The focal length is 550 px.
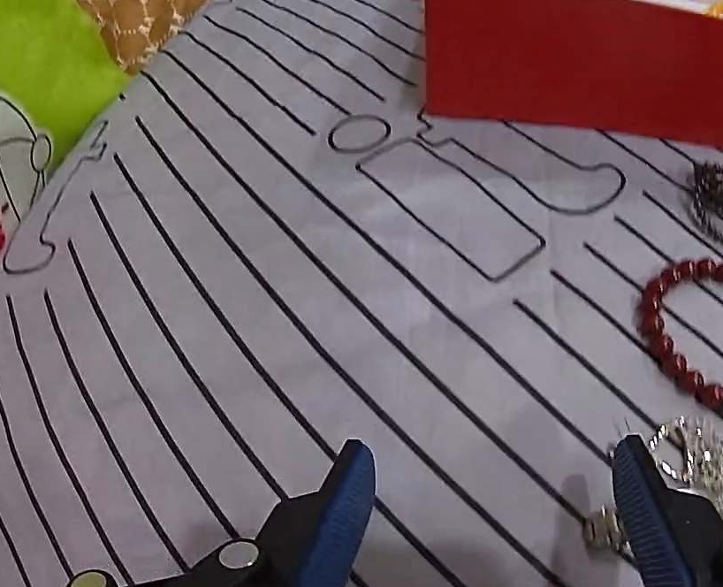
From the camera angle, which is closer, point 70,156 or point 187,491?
point 187,491

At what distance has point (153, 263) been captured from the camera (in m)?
0.20

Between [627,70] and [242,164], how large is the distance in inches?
6.33

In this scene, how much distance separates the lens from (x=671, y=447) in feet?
0.44

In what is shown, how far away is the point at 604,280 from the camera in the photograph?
0.17m

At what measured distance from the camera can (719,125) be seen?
0.618 ft

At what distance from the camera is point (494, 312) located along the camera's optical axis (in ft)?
0.55

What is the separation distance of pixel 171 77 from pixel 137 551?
0.776 feet

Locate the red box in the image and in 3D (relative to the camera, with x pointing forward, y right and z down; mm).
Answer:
(650, 77), at (181, 110, -88)

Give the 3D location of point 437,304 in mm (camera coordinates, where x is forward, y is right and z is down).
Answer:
(173, 24, 3)

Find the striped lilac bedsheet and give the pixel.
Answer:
(225,280)

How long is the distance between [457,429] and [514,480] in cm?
2.2

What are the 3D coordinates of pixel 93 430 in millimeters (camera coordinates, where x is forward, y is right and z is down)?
(163, -92, 44)

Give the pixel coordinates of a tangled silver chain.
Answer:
(694,453)

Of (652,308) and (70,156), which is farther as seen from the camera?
(70,156)

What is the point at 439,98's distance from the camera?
0.716 ft

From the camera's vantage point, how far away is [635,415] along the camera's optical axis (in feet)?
0.47

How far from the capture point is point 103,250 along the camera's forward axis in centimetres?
20.7

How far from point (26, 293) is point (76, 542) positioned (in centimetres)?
10.9

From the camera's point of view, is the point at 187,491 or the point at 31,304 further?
the point at 31,304
